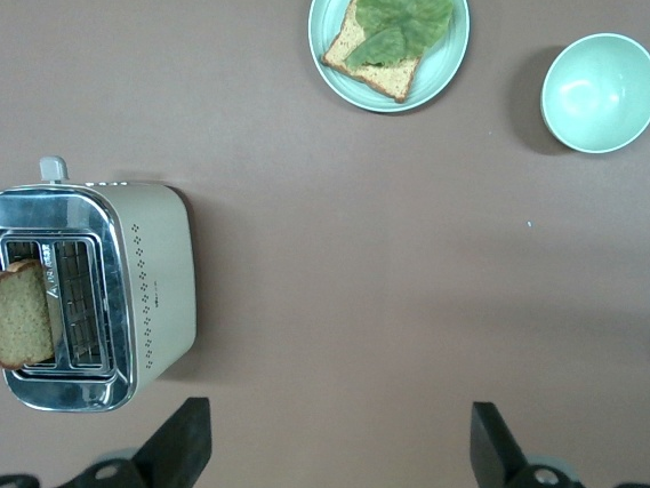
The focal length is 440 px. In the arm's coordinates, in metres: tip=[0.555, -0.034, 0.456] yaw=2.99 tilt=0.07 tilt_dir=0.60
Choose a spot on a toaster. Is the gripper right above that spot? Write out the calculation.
Toaster: at (110, 241)
Spot straight below the gripper: (379, 257)
Offset right in the image ≈ -0.271 m
Offset up in the image ≈ 0.045 m
Image right, in the arm's axes = (cos(yaw), sin(yaw)) = (cos(2.99), sin(2.99)) = (-0.989, 0.151)
Image up, in the arm's axes = (-sin(yaw), cos(yaw)) = (-0.151, -0.989)
Move = offset right · image right + offset up · image up = -0.271 · (-0.989, 0.151) + 0.045 · (-0.151, -0.989) = (0.261, -0.085) m
Target = tip + move = (0.555, -0.034) + (0.261, -0.085) = (0.816, -0.119) m
Length of the move = √(0.261² + (-0.085)²) = 0.274 m
Lined up (within 0.02 m)? 0.274 ≥ 0.02, so no
